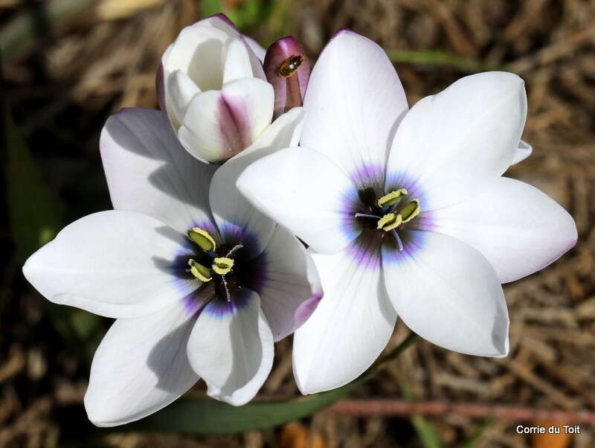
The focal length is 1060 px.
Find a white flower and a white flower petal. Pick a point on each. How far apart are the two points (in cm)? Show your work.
White flower: at (407, 207), depth: about 14.2 cm
White flower petal: at (111, 265), depth: about 13.8 cm
Difference across the image: about 4.0 cm
Depth difference = 14.2 - 13.8 = 0.4 cm
Distance = sqrt(difference across the image^2 + depth difference^2) = sqrt(4.0^2 + 0.4^2) = 4.0 cm
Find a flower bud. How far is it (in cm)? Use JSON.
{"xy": [214, 90], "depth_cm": 12.8}
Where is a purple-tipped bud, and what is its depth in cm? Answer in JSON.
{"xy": [287, 74], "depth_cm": 13.3}
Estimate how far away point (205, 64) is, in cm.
13.3
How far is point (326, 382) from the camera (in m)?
0.135
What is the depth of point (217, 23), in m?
0.132
